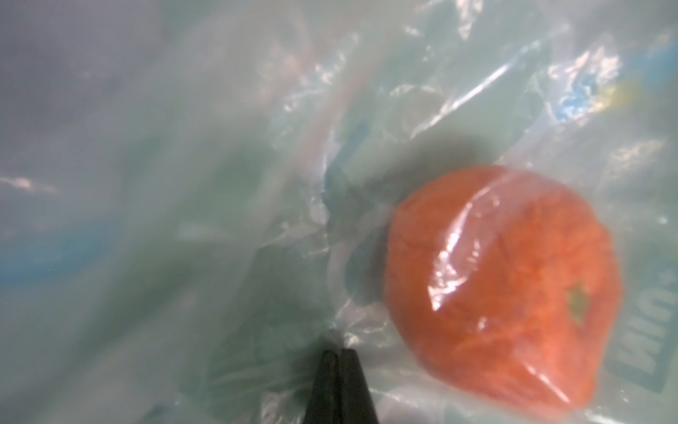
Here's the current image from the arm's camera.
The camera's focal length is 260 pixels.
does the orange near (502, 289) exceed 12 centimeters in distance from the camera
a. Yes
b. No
b.
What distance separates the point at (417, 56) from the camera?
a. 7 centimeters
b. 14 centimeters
a.
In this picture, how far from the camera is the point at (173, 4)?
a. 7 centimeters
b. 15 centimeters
a.
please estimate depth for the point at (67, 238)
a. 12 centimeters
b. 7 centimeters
b.
